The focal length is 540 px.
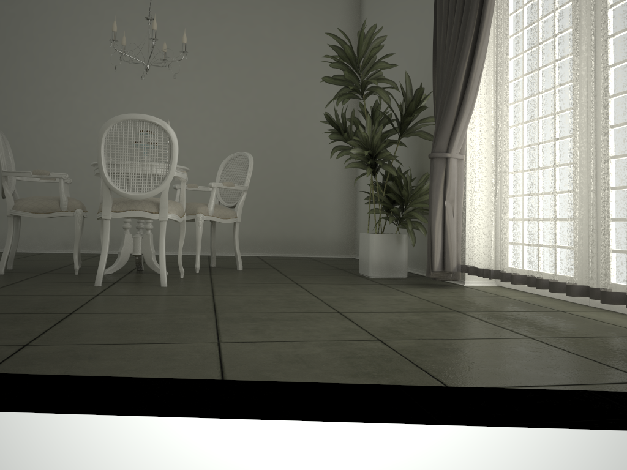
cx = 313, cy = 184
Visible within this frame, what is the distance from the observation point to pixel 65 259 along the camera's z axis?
17.2 feet

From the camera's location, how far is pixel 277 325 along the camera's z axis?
222 cm

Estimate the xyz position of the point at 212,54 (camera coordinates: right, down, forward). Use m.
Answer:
(-1.25, -1.61, 6.72)

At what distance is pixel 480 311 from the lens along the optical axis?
8.97ft

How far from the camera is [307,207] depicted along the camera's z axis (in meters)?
6.83

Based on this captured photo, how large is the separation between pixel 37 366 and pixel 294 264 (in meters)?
4.02

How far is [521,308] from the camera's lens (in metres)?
2.90

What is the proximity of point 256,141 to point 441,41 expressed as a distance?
128 inches

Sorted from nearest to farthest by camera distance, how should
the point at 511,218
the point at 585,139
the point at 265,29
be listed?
1. the point at 585,139
2. the point at 511,218
3. the point at 265,29

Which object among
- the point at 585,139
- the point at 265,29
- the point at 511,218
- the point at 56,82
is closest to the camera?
the point at 585,139

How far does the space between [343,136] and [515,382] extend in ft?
10.2

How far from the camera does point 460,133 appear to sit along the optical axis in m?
3.72

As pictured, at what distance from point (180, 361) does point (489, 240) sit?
8.17 feet

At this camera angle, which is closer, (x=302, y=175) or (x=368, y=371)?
(x=368, y=371)

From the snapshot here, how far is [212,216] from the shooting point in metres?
4.41

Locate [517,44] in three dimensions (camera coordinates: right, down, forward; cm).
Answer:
(123, -84, 326)

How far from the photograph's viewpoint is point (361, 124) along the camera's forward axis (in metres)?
4.78

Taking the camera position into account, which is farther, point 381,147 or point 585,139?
point 381,147

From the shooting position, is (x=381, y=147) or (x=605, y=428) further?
(x=381, y=147)

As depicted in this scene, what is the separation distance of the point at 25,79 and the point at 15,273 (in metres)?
3.26

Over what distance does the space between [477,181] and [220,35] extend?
4.21 meters

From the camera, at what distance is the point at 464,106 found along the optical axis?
11.8ft

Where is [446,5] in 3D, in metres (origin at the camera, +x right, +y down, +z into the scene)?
(0.95, -1.28, 3.89)
